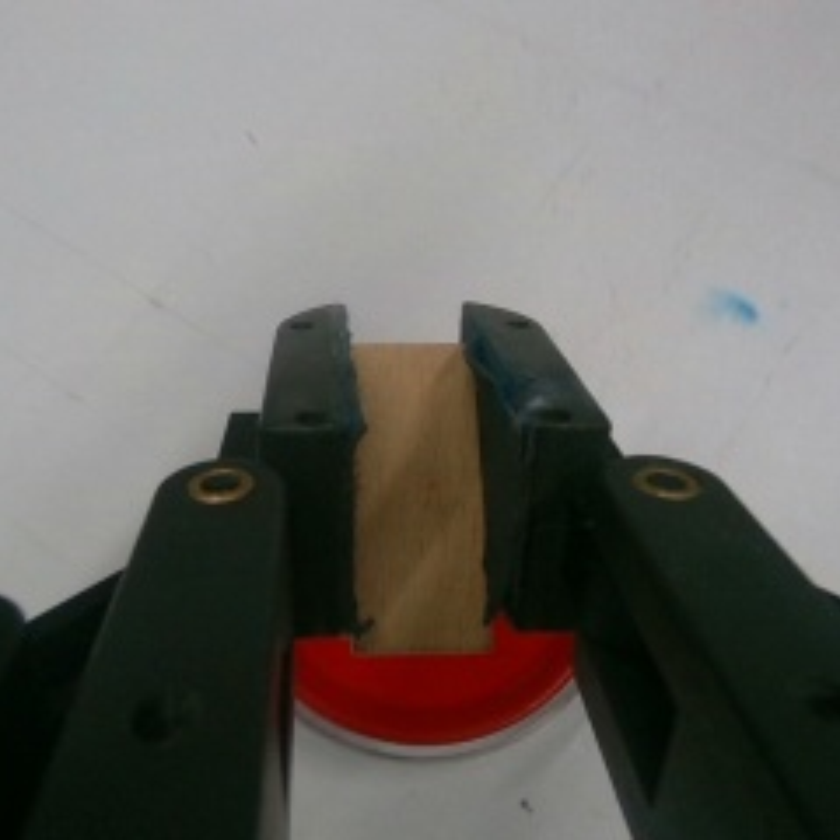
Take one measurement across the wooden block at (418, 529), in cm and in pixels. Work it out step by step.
Physical span ~ 3.9 cm
Edge pixels: (411, 348), (424, 653)
Apparent span = sqrt((424 - 411)**2 + (653 - 348)**2) = 305 px
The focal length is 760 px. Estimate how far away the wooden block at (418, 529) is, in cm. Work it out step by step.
Distance from the camera = focal length * physical span / apparent span = 760 * 3.9 / 305 = 9.7 cm
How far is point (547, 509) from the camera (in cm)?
8.4
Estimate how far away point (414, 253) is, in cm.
18.7
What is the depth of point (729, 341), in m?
0.175
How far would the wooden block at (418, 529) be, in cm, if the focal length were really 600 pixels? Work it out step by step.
Distance from the camera = focal length * physical span / apparent span = 600 * 3.9 / 305 = 7.7 cm
